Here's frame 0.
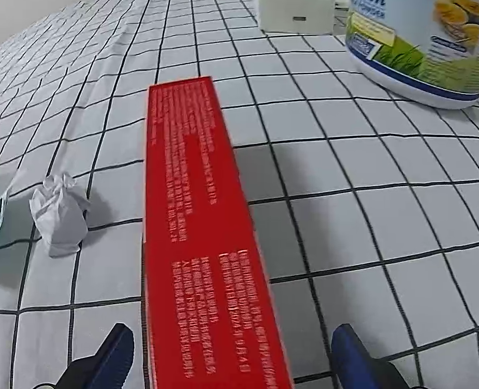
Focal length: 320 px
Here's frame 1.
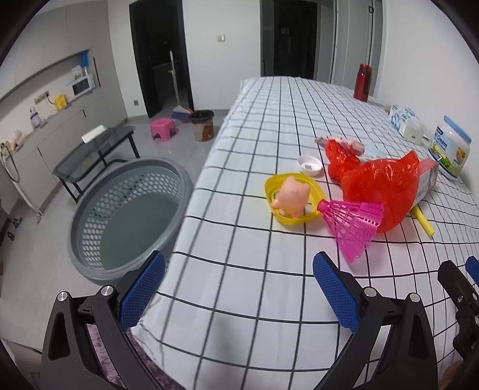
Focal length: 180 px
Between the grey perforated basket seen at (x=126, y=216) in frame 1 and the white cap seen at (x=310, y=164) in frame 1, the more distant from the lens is the grey perforated basket.
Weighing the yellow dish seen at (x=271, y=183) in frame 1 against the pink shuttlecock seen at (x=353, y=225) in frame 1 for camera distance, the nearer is the pink shuttlecock.
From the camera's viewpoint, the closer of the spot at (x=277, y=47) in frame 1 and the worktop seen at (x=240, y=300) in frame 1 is the worktop seen at (x=240, y=300) in frame 1.
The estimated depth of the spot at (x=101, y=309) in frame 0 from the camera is 13.3 cm.
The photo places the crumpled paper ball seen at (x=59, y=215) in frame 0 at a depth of 14.9 cm.
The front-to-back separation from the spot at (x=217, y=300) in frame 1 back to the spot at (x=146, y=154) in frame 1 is 158.1 cm.
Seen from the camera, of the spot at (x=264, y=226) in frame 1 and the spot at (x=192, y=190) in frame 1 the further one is the spot at (x=192, y=190) in frame 1.
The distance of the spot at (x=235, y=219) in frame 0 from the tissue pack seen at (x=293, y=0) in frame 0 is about 31.7 cm.
